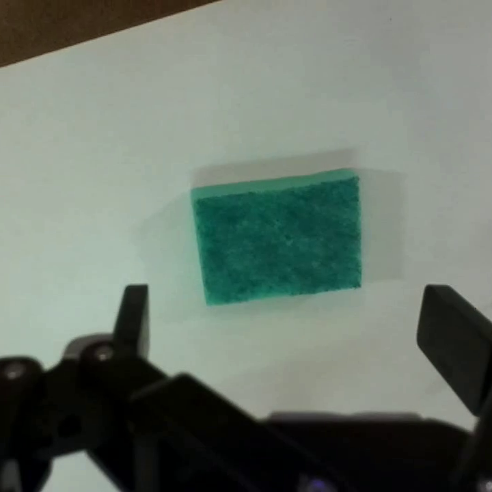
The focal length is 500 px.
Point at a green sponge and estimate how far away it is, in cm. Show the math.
Location: (277, 224)
Edge pixels: (198, 247), (360, 227)
Size in the image = √((360 − 198)² + (247 − 227)²) = 163 px
Physical size ≈ 8.7 cm
Depth = focal length × physical size / size in the image = 500 × 8.7 / 163 = 26.7 cm
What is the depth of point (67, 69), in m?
0.235
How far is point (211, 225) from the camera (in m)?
0.266
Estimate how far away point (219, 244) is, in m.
0.270
